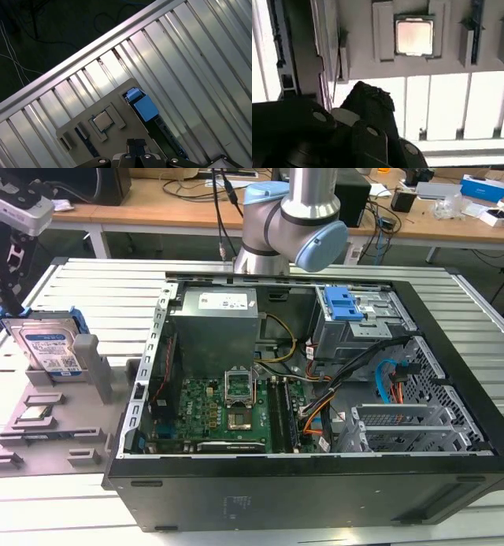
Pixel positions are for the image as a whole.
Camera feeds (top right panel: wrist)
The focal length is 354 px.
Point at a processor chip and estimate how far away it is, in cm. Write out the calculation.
Position in the image: (412, 35)
Endpoints: (413, 56), (414, 15)
Size in the image = √((414 - 413)² + (56 - 15)²) = 41 px
Actual size ≈ 3.5 cm
Distance from the camera = focal length · actual size / size in the image = 354 · 3.5 / 41 = 30.2 cm
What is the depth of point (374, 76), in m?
0.341
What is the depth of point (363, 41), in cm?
32.0
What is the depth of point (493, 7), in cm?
30.1
